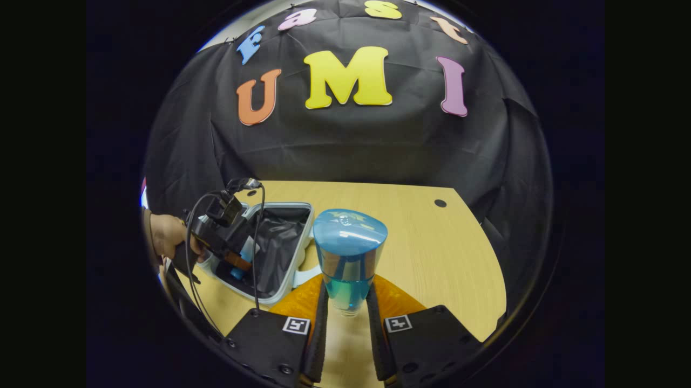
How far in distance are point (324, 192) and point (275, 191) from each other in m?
0.237

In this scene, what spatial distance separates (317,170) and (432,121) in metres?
0.570

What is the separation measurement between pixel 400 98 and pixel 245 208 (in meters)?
0.726

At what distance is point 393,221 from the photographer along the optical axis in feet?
1.704

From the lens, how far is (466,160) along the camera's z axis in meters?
0.630

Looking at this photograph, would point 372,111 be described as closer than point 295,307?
No

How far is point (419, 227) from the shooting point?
48.6cm

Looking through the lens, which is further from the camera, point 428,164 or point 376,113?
point 428,164

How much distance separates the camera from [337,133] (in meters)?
0.662

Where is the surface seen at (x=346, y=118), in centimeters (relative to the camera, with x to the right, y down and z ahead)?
(-0.2, -35.6, 61.8)

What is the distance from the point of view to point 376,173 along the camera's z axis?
74.2 cm

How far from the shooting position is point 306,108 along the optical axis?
0.630 metres

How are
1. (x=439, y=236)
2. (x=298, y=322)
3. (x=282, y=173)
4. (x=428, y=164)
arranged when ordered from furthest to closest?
(x=282, y=173) → (x=428, y=164) → (x=439, y=236) → (x=298, y=322)

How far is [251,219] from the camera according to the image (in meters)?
0.466

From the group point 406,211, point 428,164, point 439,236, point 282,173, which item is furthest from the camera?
point 282,173

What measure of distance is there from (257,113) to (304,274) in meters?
0.876

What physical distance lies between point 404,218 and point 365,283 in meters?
0.469

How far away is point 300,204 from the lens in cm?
47.6

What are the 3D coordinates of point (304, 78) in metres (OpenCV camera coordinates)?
(-0.189, -0.591, 0.554)

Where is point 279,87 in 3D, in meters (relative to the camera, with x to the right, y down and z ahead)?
(-0.322, -0.597, 0.602)

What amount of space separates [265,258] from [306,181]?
0.527 m

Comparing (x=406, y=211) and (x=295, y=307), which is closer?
(x=295, y=307)

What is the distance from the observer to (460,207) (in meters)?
0.564
